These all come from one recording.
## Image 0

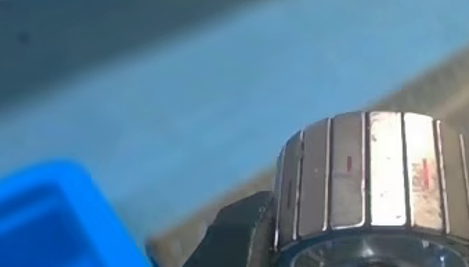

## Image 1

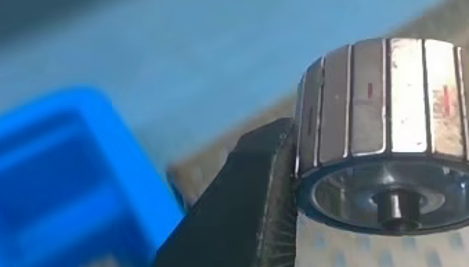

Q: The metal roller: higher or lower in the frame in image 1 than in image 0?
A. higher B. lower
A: A
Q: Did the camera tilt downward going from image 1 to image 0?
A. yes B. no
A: B
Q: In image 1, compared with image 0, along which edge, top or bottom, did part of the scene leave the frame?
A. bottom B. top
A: B
